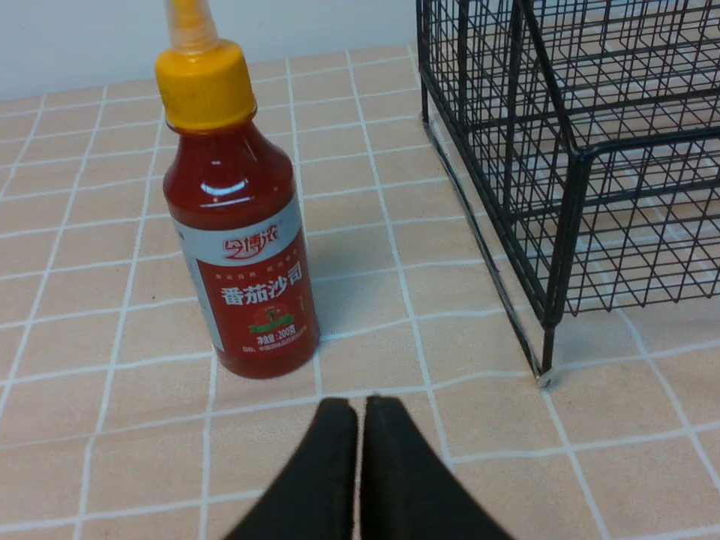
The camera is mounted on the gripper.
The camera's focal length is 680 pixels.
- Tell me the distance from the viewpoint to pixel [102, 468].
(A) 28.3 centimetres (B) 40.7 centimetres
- A
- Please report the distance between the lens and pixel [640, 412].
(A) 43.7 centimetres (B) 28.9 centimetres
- B
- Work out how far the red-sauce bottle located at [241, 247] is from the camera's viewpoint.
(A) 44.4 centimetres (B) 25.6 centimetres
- B
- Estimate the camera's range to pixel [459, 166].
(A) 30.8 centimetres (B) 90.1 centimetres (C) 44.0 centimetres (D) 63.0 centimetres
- C
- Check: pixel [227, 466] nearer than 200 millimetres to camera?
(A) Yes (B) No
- B
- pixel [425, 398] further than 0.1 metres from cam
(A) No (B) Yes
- B
